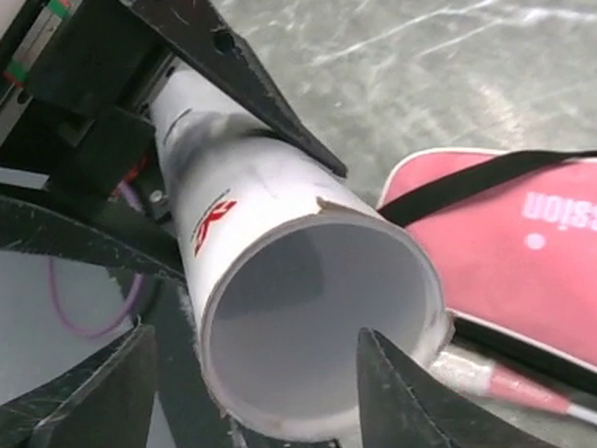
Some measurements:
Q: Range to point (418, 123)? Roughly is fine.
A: approx. 45 centimetres
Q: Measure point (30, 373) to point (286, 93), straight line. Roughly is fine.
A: approx. 34 centimetres
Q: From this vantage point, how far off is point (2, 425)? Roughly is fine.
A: approx. 8 centimetres
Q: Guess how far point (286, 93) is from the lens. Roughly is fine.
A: approx. 51 centimetres
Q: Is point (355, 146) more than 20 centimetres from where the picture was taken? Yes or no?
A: yes
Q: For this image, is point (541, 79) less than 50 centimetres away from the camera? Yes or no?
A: yes
